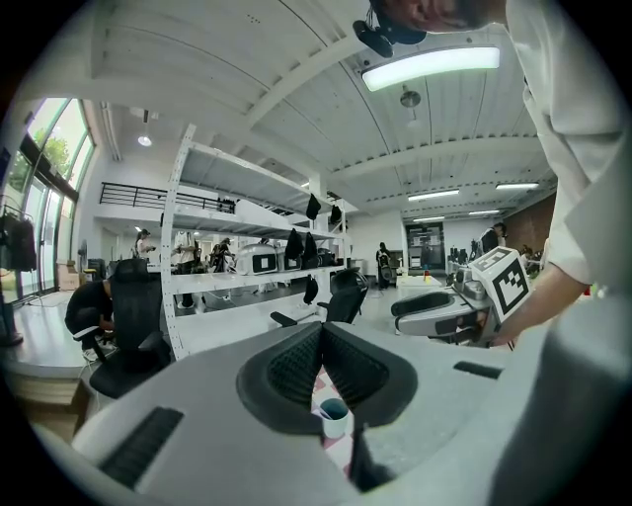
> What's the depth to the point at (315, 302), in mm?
1584 mm
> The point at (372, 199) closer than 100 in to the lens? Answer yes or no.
No
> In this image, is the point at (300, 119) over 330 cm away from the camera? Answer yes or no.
No
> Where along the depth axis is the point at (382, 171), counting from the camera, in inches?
106.6 in
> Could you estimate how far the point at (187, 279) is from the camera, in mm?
774 mm
